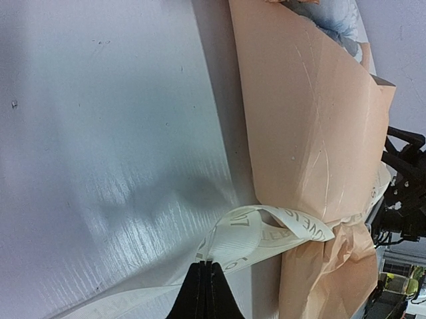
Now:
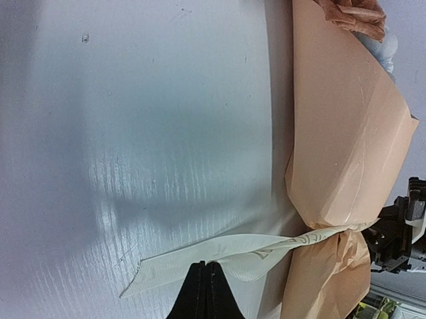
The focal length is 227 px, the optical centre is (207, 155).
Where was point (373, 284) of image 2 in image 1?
[398, 253]
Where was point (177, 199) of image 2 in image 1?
[135, 226]
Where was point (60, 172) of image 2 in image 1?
[24, 224]
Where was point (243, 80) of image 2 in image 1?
[182, 93]
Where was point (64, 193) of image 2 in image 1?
[32, 240]
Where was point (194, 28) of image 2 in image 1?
[116, 58]
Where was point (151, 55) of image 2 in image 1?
[76, 100]
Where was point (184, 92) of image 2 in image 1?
[117, 125]
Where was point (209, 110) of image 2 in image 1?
[148, 135]
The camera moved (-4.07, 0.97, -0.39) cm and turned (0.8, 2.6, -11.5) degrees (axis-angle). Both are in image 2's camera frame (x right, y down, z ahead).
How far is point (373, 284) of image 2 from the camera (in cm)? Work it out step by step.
Match in image 1: (398, 253)
Lens distortion: too large to triangulate
Depth by eye ≈ 61.7 cm
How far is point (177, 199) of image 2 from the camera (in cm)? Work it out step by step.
Match in image 1: (135, 226)
Lens distortion: too large to triangulate
Depth by eye ≈ 13.2 cm
